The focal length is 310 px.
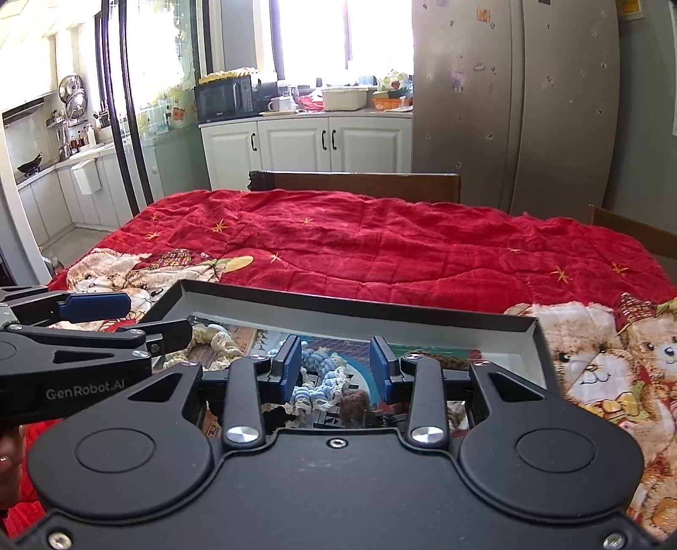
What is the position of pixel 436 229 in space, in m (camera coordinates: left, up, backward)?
(-0.137, 0.051, -0.413)

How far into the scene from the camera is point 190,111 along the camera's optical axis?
1831mm

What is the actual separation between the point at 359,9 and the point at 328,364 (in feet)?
7.097

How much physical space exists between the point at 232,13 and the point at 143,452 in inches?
99.88

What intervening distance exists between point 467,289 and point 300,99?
5.815ft

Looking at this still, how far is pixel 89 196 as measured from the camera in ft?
7.377

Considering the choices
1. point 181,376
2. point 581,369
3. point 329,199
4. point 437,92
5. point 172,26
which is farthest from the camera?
point 172,26

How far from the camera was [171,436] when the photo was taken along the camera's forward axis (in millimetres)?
50

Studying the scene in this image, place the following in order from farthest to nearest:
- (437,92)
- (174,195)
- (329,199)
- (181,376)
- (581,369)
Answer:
(437,92) > (174,195) > (329,199) > (581,369) > (181,376)

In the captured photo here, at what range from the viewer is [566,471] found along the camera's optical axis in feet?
0.118

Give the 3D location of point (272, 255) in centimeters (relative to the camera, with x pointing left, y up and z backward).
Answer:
(7.9, 1.4, -38.3)

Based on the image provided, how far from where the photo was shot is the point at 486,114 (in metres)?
1.014

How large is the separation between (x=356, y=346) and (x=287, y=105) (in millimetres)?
1757

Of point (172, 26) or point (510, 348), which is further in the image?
point (172, 26)

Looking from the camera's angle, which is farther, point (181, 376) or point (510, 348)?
point (510, 348)

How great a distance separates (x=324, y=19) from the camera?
162.3 centimetres

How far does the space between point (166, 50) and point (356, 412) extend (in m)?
2.312

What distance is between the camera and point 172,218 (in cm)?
49.4

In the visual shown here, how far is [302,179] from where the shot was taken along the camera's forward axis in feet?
2.177

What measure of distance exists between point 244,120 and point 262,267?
5.386ft

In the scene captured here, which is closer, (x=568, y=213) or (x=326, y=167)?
(x=568, y=213)

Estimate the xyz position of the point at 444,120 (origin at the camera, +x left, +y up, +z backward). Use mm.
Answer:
(-424, 568, -1088)

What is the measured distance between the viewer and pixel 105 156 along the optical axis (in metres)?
1.937
